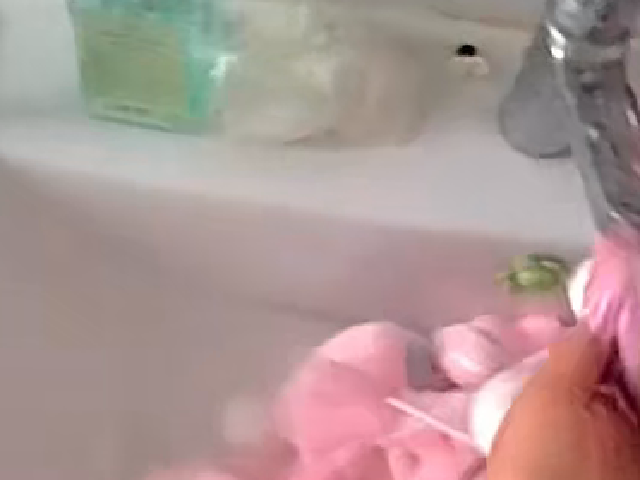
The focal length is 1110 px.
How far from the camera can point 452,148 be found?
61.7cm

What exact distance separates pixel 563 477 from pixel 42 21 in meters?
0.425

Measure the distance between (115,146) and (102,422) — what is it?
0.154m

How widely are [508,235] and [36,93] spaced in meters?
0.273

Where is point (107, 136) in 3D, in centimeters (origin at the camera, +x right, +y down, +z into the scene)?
(-11.6, -5.7, 59.8)

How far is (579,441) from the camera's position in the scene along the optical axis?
0.328 meters

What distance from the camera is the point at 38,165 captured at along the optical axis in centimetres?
59.0

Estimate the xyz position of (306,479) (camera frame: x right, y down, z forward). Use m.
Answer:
(-0.007, 0.115, 0.538)

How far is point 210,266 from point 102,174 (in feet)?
0.265

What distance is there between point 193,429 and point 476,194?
207mm

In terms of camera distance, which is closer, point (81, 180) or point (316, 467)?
point (316, 467)

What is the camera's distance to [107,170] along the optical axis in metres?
0.602

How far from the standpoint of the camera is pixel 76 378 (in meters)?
0.608

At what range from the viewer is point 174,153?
1.985 feet

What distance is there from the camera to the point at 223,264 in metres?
0.629

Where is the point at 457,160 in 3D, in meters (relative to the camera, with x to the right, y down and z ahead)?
(0.075, -0.044, 0.617)

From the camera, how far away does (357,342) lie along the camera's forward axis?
1.754ft

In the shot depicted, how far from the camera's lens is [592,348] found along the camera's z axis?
0.361m

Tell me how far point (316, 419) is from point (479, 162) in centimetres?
18.3

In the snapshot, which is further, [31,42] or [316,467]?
[31,42]

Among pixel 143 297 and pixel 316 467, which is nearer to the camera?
pixel 316 467
